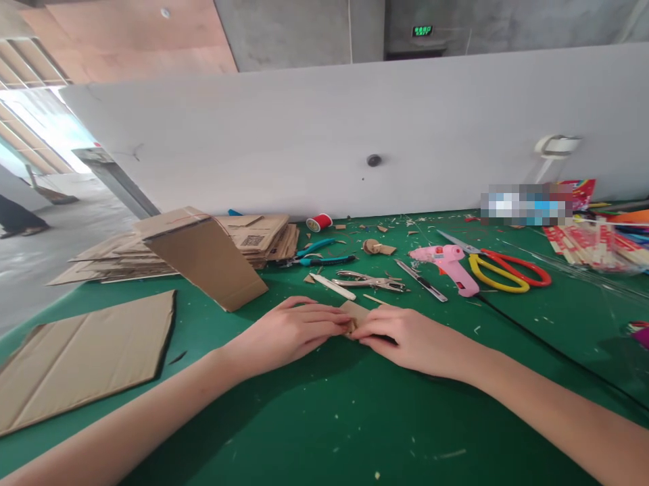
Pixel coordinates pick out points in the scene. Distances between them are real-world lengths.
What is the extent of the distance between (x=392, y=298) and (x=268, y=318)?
18.8 cm

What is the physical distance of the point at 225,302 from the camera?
0.339 metres

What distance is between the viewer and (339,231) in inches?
21.92

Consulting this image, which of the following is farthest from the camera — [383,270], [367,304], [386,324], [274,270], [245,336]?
[274,270]

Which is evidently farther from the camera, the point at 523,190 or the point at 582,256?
the point at 523,190

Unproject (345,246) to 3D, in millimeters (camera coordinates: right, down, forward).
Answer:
(50, 11, 485)

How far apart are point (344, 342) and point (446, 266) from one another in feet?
0.686

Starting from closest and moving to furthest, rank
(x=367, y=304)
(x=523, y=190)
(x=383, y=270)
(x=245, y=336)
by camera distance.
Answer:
1. (x=245, y=336)
2. (x=367, y=304)
3. (x=383, y=270)
4. (x=523, y=190)

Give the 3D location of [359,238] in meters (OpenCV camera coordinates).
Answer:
(0.089, -0.016, 0.516)

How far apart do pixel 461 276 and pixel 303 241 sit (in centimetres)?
34.7

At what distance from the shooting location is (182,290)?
0.424 metres

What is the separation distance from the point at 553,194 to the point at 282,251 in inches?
27.50

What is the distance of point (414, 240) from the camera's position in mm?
472

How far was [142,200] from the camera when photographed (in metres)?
0.591

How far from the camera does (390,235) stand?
0.507 m

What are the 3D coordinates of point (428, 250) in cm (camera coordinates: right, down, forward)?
(17.5, 1.8, 34.2)

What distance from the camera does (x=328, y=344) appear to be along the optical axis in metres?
0.277

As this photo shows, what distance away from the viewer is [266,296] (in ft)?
1.249

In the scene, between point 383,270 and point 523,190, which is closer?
point 383,270

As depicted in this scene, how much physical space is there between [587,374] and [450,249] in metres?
0.222

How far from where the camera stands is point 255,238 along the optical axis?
442mm

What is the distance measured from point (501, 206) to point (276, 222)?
584mm

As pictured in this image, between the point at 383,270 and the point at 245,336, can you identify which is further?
the point at 383,270
